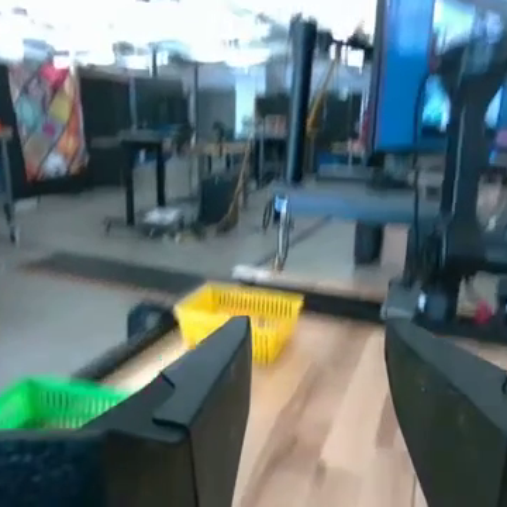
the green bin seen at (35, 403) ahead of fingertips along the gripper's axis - 262 mm
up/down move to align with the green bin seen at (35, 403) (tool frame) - 223 mm down
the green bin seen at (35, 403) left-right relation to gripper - left
